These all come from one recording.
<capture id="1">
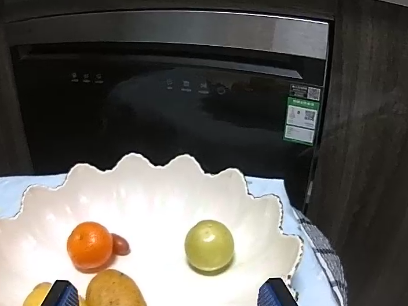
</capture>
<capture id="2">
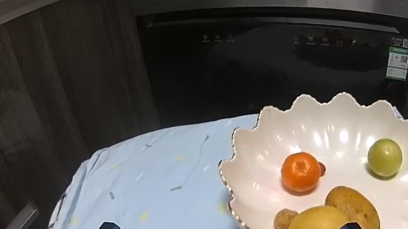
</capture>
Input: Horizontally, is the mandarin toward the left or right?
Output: right
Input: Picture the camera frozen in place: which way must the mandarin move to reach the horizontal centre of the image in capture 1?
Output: right
